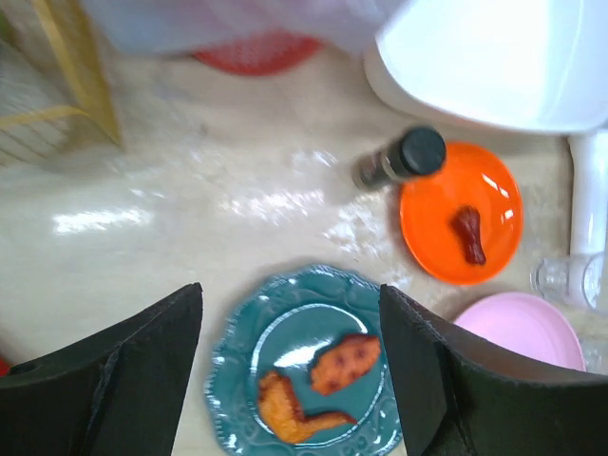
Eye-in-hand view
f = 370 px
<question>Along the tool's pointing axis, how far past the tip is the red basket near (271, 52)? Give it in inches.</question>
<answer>~10.1 in.</answer>
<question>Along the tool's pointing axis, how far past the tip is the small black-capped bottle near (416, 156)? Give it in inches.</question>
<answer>~5.8 in.</answer>
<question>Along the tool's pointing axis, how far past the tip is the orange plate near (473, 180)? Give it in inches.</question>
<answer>~9.1 in.</answer>
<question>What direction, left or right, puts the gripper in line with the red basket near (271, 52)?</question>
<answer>Left.</answer>
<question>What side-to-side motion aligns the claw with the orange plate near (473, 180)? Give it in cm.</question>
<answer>18.9 cm to the right.</answer>
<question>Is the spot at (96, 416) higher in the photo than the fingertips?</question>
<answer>No.</answer>
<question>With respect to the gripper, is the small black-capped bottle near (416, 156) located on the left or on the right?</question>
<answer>Right.</answer>
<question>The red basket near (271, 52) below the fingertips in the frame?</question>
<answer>No.</answer>
